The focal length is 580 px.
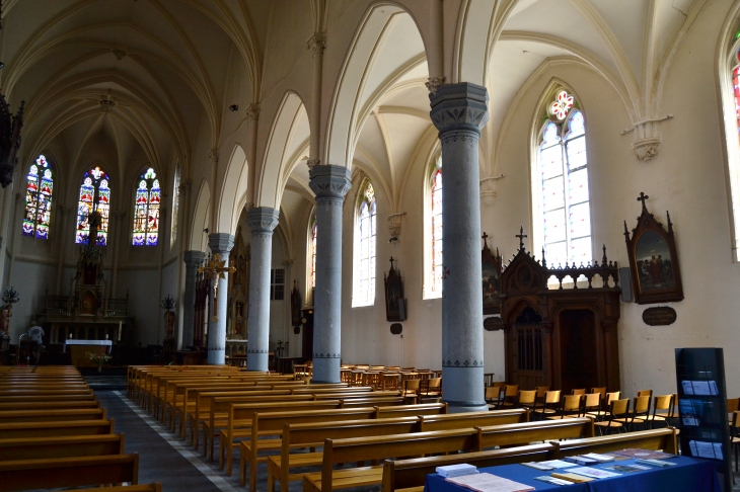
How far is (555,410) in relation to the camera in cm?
1054

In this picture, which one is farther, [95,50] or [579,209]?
[95,50]

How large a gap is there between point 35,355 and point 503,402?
17.9m

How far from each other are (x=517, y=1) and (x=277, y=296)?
75.3 ft

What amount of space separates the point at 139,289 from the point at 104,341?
8.63 m

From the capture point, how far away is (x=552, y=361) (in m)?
13.0

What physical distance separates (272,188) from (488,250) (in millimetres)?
6328

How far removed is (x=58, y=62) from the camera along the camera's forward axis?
2311 cm

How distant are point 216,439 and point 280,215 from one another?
21109 millimetres

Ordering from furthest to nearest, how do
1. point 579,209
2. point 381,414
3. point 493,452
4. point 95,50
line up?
point 95,50, point 579,209, point 381,414, point 493,452

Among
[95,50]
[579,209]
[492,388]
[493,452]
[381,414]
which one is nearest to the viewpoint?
[493,452]

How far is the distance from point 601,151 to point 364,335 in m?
12.2

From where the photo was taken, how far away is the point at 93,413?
5.26 m

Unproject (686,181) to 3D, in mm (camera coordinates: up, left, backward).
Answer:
(1279, -6294, -11539)

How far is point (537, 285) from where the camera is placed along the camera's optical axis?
44.7 feet

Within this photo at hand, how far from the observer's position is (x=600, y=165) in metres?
13.7

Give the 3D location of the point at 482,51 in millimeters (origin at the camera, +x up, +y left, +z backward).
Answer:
(2882, -1655, -8578)

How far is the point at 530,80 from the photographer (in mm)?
15719

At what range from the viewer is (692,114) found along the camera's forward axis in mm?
11555

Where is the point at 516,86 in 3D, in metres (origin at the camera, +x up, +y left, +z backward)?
(4.42, -4.05, -16.06)

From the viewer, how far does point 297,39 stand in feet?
48.6

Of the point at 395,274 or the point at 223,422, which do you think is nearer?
the point at 223,422

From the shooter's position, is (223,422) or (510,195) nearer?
(223,422)
